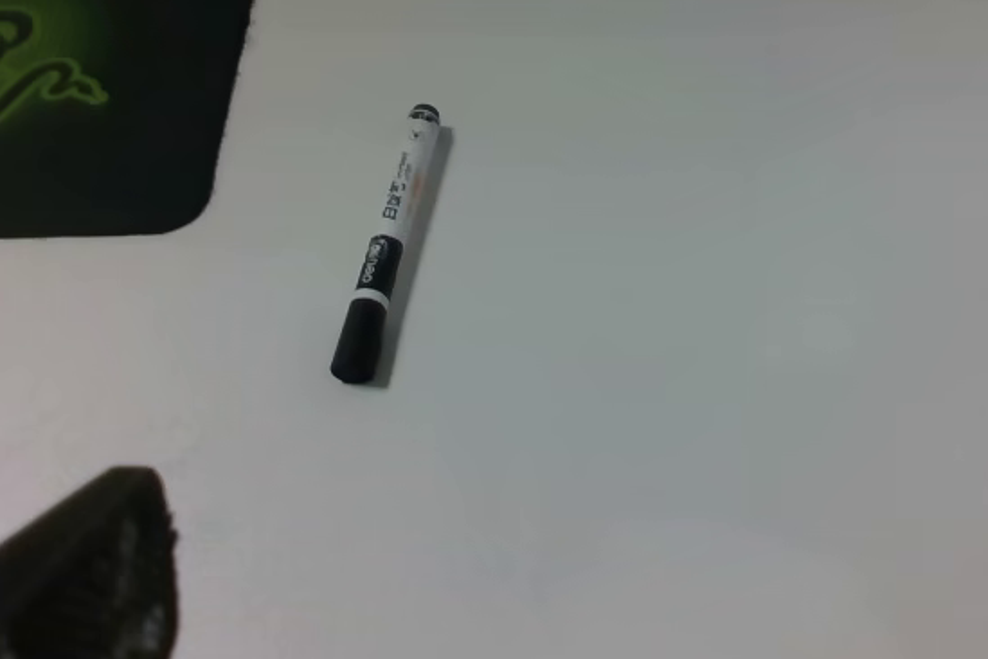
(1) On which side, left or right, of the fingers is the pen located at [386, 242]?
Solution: left
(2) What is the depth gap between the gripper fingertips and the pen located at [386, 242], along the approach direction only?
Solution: about 31.4cm
